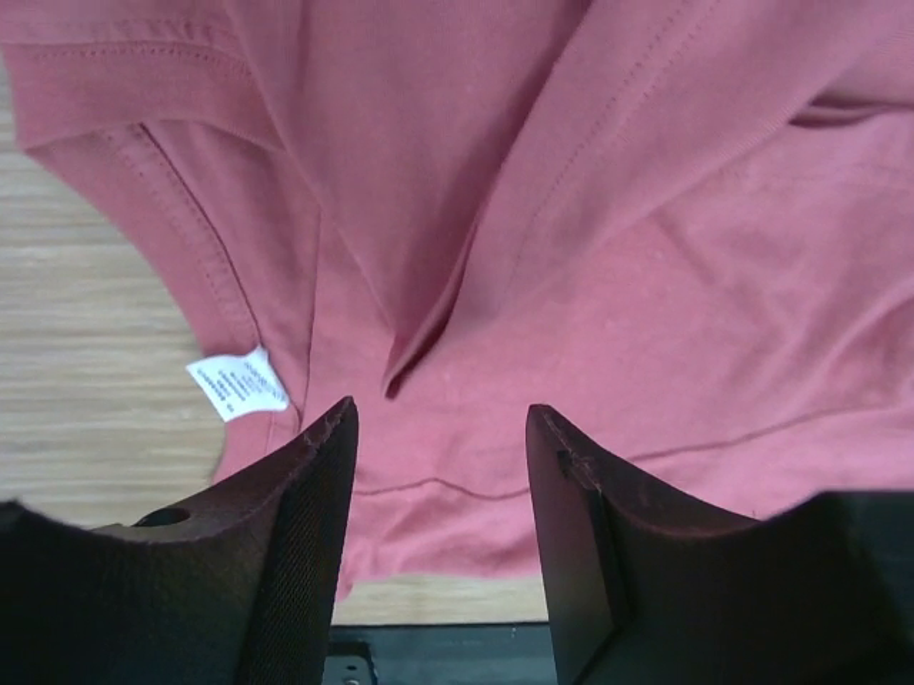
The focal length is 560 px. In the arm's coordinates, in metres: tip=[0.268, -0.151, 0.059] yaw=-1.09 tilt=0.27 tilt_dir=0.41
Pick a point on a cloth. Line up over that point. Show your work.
Cloth: pixel (623, 213)
Spot straight below the gripper: (444, 328)
Error right in the image ≈ 0.054 m
Error up in the image ≈ 0.038 m
Image right, in the arm's axes = (cos(yaw), sin(yaw)) = (cos(-1.09), sin(-1.09)) = (0.462, -0.887)
Image up, in the arm's axes = (-sin(yaw), cos(yaw)) = (0.887, 0.462)
Move = error right × image right + error up × image up = 0.054 × (0.462, -0.887) + 0.038 × (0.887, 0.462) = (0.059, -0.030) m
Goal = tip + move = (0.268, -0.151) + (0.059, -0.030) = (0.327, -0.181) m
Distance to move = √(0.059² + (-0.030)²) = 0.066 m
Lined up already (within 0.02 m)? 0.066 ≥ 0.02, so no
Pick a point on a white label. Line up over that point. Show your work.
White label: pixel (243, 386)
Spot straight below the gripper: (444, 328)
Error right in the image ≈ -0.069 m
Error up in the image ≈ -0.022 m
Image right, in the arm's axes = (cos(yaw), sin(yaw)) = (cos(-1.09), sin(-1.09)) = (0.462, -0.887)
Image up, in the arm's axes = (-sin(yaw), cos(yaw)) = (0.887, 0.462)
Move = error right × image right + error up × image up = -0.069 × (0.462, -0.887) + (-0.022) × (0.887, 0.462) = (-0.051, 0.051) m
Goal = tip + move = (0.268, -0.151) + (-0.051, 0.051) = (0.217, -0.100) m
Distance to move = √((-0.051)² + 0.051²) = 0.072 m
Lined up already (within 0.02 m)? 0.072 ≥ 0.02, so no
